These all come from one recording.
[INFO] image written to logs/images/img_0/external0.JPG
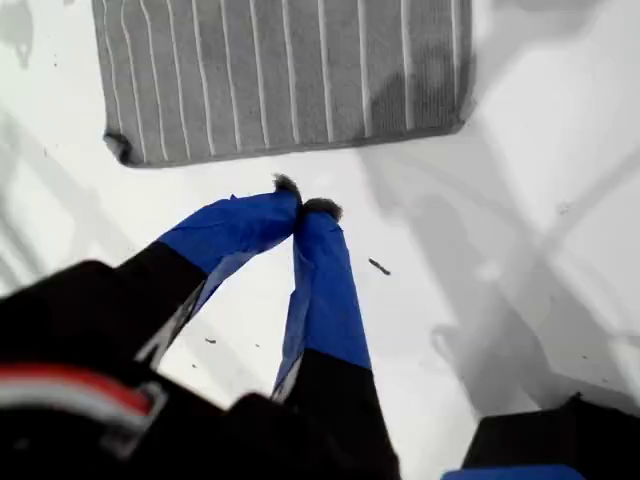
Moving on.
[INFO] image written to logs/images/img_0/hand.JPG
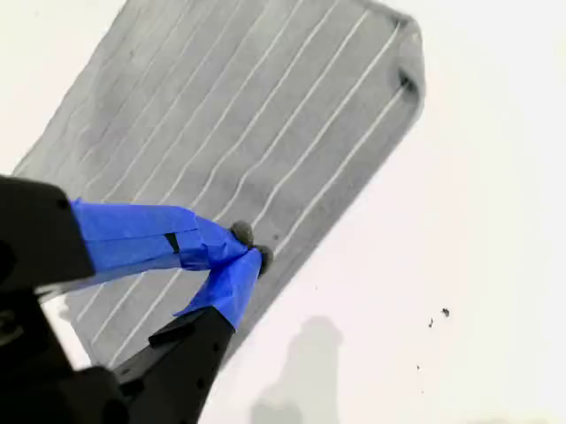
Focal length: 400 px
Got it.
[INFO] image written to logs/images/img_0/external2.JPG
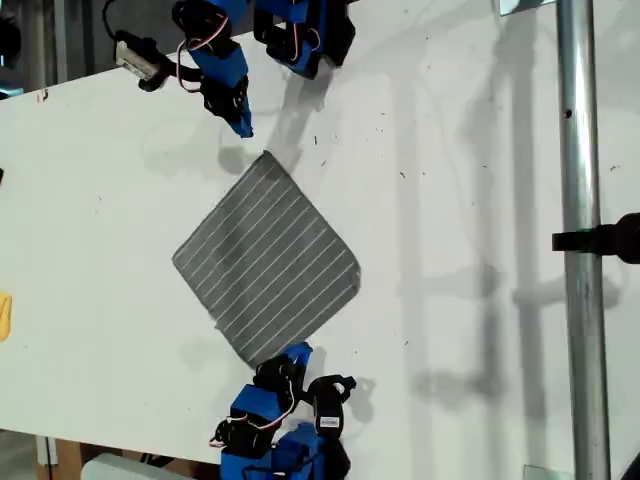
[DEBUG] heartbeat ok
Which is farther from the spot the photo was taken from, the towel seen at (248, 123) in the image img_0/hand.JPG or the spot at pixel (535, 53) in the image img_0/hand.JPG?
The towel seen at (248, 123) in the image img_0/hand.JPG

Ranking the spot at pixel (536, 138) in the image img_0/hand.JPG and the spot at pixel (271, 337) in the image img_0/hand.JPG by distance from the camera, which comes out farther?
The spot at pixel (271, 337) in the image img_0/hand.JPG

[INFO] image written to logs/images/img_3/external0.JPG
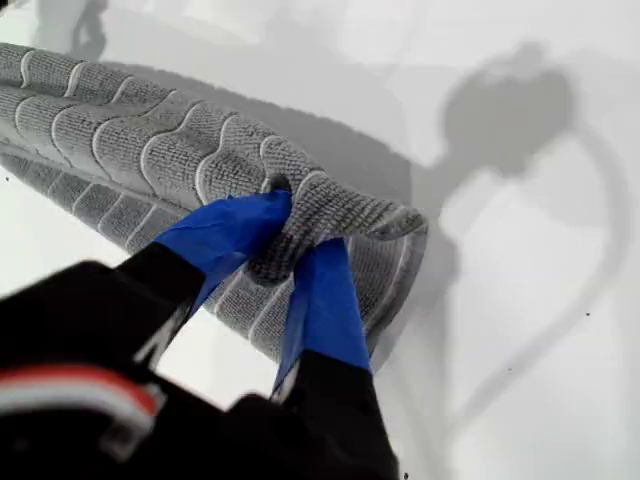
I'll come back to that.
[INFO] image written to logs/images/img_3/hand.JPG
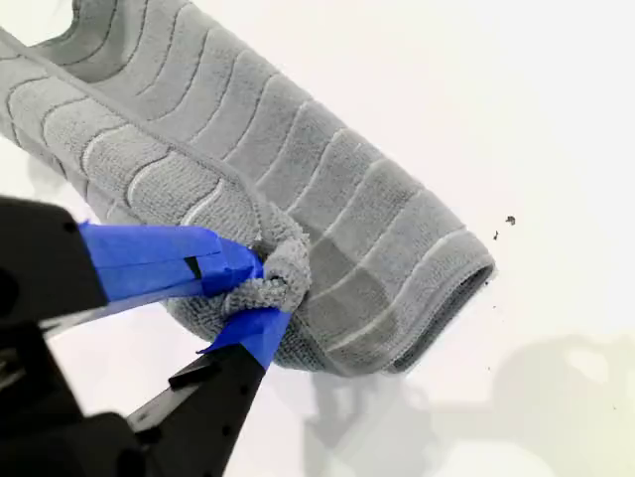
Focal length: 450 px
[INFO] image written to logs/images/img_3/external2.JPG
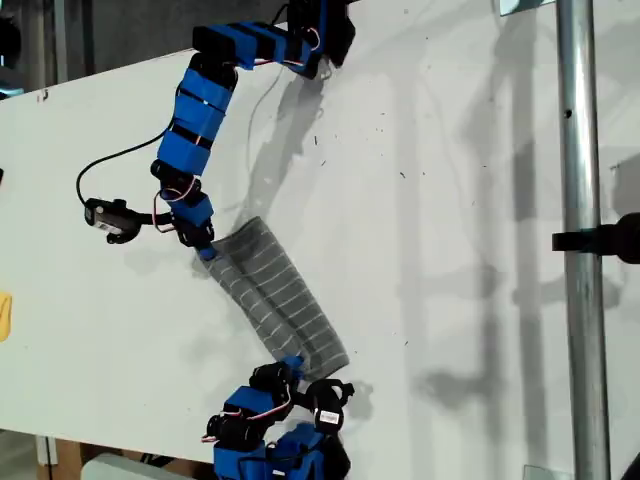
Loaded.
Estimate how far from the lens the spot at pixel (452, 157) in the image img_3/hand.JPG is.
About 7.7 inches

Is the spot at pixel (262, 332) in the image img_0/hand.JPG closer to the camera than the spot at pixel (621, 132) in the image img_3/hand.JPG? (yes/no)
No

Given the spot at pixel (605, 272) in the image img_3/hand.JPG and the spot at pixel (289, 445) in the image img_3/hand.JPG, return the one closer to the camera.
The spot at pixel (605, 272) in the image img_3/hand.JPG

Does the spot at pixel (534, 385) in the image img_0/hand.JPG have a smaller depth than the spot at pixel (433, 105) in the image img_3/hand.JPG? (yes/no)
Yes

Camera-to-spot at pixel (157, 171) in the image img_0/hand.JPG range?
About 11.0 inches

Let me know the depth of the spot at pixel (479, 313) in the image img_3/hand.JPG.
About 7.5 inches

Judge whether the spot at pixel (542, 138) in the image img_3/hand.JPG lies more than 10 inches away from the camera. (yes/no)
No

